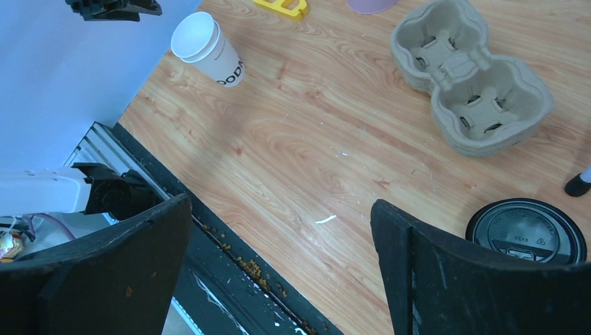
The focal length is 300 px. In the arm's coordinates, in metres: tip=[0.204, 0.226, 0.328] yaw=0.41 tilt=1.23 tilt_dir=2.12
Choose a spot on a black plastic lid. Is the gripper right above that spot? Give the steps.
Black plastic lid: at (520, 227)
Where the gripper would land: (368, 244)
Offset right in the image ≈ 0.166 m
Offset up in the image ≈ 0.008 m
Image right, in the arm's axes = (cos(yaw), sin(yaw)) = (cos(0.41), sin(0.41)) = (0.917, 0.399)
Image up, in the arm's axes = (-sin(yaw), cos(yaw)) = (-0.399, 0.917)
Move = offset right × image right + offset up × image up = 0.166 × (0.917, 0.399) + 0.008 × (-0.399, 0.917) = (0.149, 0.074) m
Target = tip + move = (0.204, 0.226) + (0.149, 0.074) = (0.353, 0.300) m
Distance to move = √(0.149² + 0.074²) = 0.166 m
Lined up (within 0.02 m)? 0.166 ≥ 0.02, so no
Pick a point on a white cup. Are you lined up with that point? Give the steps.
White cup: at (200, 45)
Where the gripper would land: (368, 244)
Offset right in the image ≈ -0.230 m
Offset up in the image ≈ 0.317 m
Image right, in the arm's axes = (cos(yaw), sin(yaw)) = (cos(0.41), sin(0.41)) = (0.917, 0.399)
Image up, in the arm's axes = (-sin(yaw), cos(yaw)) = (-0.399, 0.917)
Move = offset right × image right + offset up × image up = -0.230 × (0.917, 0.399) + 0.317 × (-0.399, 0.917) = (-0.337, 0.199) m
Target = tip + move = (0.204, 0.226) + (-0.337, 0.199) = (-0.133, 0.425) m
Distance to move = √((-0.337)² + 0.199²) = 0.391 m
Lined up (within 0.02 m)? 0.391 ≥ 0.02, so no
